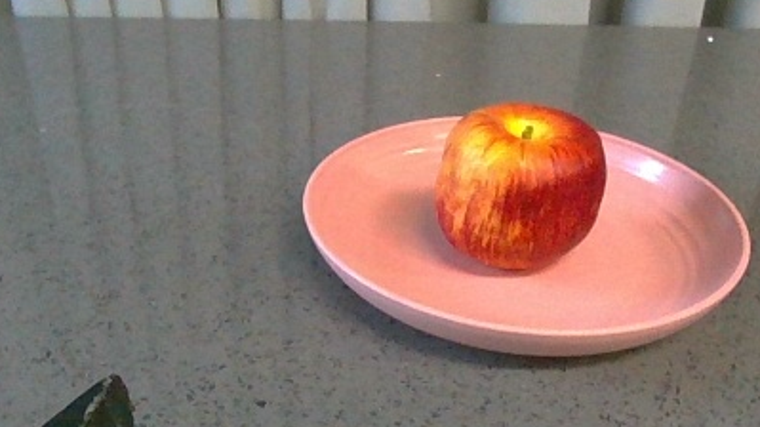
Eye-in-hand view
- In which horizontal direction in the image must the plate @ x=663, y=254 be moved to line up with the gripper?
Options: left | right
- left
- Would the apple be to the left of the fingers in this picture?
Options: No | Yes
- No
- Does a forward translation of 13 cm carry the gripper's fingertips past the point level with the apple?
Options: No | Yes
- No
